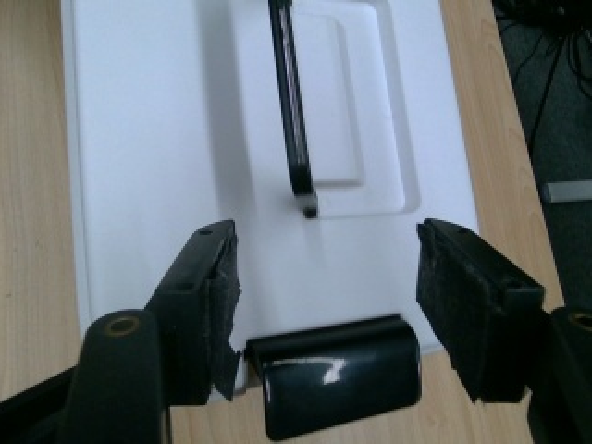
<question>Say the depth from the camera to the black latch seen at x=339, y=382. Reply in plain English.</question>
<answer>That's 15.0 centimeters.</answer>
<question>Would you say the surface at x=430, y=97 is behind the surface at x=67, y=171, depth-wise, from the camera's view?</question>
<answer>Nope.</answer>
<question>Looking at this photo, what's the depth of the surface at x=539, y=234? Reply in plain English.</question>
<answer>Maybe 40.9 centimeters.</answer>
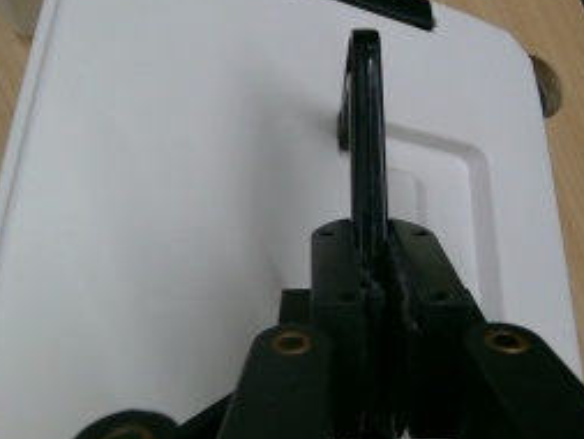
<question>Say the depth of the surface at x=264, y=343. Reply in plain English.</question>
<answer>That's 7.2 centimeters.</answer>
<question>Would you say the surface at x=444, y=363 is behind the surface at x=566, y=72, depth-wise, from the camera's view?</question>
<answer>Nope.</answer>
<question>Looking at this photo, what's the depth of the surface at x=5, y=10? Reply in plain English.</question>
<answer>Maybe 23.9 centimeters.</answer>
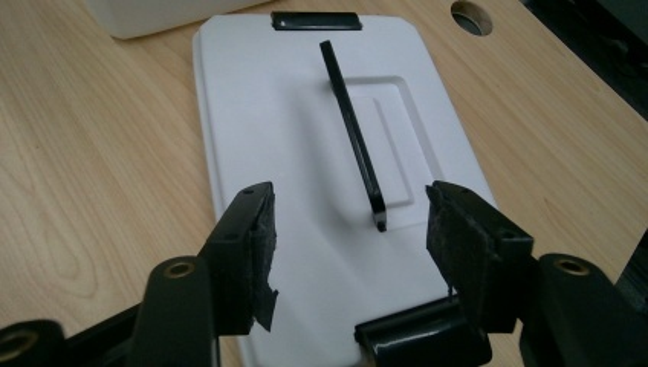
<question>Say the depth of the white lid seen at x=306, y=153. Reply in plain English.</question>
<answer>That's 20.2 centimeters.</answer>
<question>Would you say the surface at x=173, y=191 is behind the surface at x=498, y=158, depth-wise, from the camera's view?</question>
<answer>Nope.</answer>
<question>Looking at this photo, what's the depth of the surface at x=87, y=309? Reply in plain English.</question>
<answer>Maybe 16.7 centimeters.</answer>
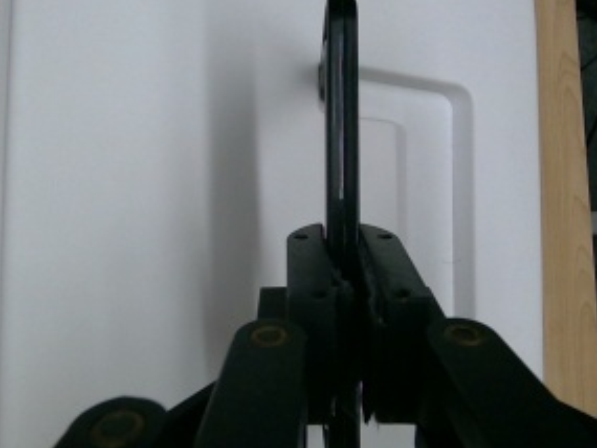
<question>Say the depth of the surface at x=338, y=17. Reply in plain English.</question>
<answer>That's 9.3 centimeters.</answer>
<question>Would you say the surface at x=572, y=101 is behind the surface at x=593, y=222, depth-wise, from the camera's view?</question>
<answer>Nope.</answer>
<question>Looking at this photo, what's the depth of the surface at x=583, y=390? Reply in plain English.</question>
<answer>Maybe 37.6 centimeters.</answer>
